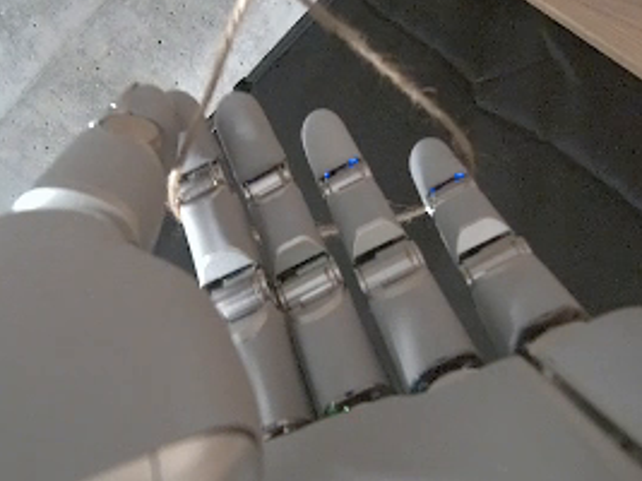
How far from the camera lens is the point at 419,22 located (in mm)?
716

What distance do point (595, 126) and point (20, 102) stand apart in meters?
0.82

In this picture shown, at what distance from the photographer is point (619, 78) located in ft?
1.67

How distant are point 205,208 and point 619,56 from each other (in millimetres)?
505

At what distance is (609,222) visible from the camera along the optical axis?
45.0 cm

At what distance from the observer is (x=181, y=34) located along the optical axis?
0.90 meters

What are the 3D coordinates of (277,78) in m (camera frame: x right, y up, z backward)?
(-0.072, 0.236, -0.868)

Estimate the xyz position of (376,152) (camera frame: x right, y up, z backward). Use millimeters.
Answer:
(64, 95, -653)

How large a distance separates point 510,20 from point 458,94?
94mm

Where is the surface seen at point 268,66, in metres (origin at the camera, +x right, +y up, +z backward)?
(-0.091, 0.264, -0.903)

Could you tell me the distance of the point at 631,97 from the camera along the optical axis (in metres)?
0.49

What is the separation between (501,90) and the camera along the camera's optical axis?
22.96 inches

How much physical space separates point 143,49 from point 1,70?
218 millimetres

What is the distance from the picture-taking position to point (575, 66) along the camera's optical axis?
1.777 ft

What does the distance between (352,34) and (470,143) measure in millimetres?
305

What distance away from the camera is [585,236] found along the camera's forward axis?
45.5 centimetres

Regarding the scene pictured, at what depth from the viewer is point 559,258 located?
1.502 ft
